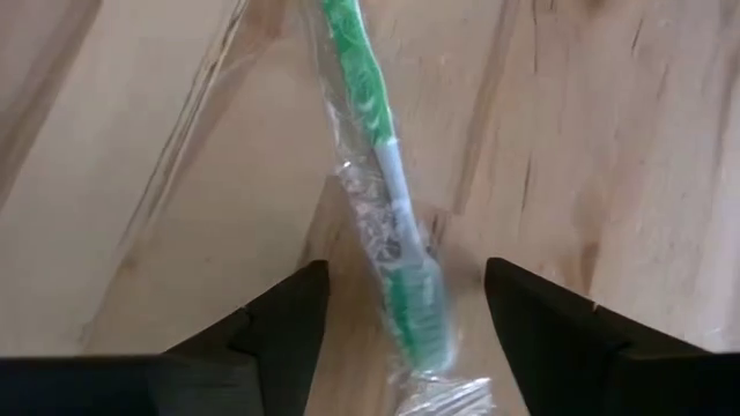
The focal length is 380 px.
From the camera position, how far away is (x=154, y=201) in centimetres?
11.1

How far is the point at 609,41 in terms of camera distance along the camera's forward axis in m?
0.129

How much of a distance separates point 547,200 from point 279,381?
0.094 meters

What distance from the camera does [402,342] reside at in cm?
10.9

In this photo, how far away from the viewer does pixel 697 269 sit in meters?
0.118

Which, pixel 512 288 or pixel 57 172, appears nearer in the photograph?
pixel 512 288

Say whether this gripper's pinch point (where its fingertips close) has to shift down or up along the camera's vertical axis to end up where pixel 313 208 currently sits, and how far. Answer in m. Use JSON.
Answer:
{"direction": "up", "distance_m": 0.018}

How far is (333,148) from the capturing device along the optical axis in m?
0.117

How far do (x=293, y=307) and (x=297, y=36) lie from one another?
0.091 meters

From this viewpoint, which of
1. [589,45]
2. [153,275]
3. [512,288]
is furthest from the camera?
[589,45]

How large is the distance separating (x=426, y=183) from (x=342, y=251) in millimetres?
33

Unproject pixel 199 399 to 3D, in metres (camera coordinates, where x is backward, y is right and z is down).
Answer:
(-0.043, -0.020, 0.022)

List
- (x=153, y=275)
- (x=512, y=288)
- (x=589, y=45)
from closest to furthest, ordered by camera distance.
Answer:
(x=512, y=288) < (x=153, y=275) < (x=589, y=45)

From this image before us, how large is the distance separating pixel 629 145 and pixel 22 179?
0.625ft

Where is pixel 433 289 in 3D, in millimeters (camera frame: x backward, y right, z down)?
(-112, 17, 24)

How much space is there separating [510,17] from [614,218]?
0.076m

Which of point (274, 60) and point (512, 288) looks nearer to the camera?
point (512, 288)

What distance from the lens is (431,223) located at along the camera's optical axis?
4.53 inches

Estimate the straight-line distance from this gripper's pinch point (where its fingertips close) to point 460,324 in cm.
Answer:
2.1

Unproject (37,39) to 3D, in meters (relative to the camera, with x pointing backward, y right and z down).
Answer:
(-0.118, -0.108, -0.053)

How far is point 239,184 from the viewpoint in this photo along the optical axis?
0.114 metres

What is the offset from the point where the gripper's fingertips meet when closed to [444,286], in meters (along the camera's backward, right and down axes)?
(-0.003, 0.010, 0.005)

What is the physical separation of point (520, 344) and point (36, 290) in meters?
0.132

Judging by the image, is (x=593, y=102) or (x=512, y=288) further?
(x=593, y=102)

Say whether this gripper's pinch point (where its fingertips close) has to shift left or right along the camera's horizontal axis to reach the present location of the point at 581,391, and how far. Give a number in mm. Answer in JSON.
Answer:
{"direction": "right", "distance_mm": 25}

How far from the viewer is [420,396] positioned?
0.107 metres

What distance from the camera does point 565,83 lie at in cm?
12.6
